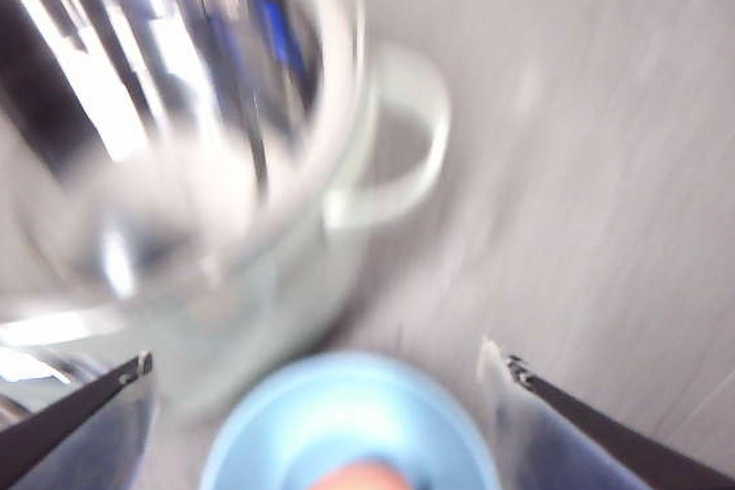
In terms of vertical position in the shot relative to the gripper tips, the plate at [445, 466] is further down.
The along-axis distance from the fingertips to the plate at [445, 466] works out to 4 inches.
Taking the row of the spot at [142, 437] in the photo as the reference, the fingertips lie above it.
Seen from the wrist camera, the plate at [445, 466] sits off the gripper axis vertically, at 5 inches down.
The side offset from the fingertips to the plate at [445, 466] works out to 2 inches to the right.
